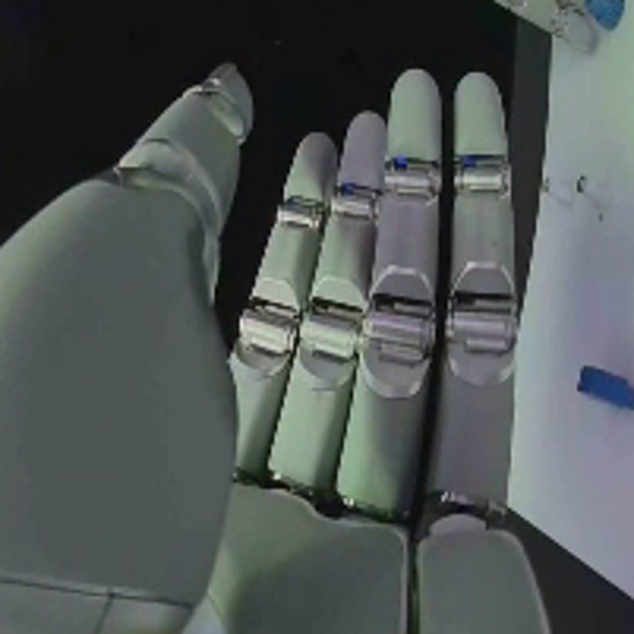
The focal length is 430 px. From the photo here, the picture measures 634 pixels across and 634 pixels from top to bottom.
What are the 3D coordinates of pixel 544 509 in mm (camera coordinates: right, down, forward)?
(128, 85, 223)

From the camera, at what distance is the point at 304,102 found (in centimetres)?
55.5

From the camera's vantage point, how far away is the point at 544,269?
279 millimetres

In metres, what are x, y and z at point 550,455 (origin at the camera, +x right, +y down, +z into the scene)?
(0.133, 0.064, 0.232)

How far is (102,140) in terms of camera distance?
53.2 centimetres

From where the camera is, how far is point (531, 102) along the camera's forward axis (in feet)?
1.066

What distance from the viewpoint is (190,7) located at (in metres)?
0.533

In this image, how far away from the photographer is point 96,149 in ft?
1.742

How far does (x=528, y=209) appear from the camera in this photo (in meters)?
0.306

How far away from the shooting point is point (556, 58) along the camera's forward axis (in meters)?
0.293

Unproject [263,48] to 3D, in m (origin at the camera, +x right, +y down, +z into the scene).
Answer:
(-0.061, -0.287, 0.536)

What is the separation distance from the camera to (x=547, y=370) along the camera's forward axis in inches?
10.04
